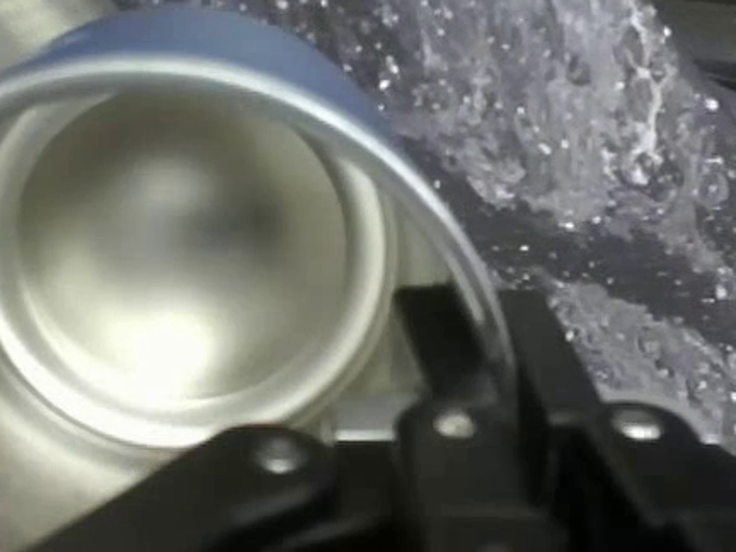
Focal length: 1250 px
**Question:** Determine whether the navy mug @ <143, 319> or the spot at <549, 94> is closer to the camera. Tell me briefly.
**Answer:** the navy mug @ <143, 319>

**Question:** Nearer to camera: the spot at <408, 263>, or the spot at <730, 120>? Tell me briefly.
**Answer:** The spot at <408, 263> is closer to the camera.

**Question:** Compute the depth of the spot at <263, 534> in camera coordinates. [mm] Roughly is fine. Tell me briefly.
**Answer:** Around 113 mm.

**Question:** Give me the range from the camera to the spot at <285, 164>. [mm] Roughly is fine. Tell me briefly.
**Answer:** The depth is 235 mm.

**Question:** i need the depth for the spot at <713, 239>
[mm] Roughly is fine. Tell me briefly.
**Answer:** The camera is 298 mm from the spot at <713, 239>.

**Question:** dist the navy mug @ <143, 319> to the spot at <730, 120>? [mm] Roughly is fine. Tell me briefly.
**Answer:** Roughly 141 mm.

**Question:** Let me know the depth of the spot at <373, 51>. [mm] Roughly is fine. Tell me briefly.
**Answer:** About 265 mm from the camera.

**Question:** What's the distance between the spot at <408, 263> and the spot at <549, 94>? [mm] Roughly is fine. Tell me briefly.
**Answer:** It comes to 75 mm.

